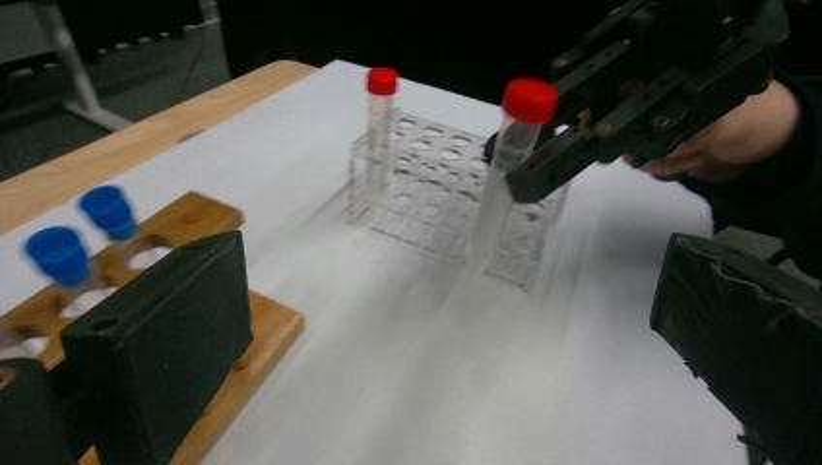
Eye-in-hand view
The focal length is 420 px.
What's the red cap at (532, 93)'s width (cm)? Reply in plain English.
Looks like 2.1 cm.
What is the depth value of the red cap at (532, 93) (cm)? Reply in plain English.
I'd say 17.2 cm.
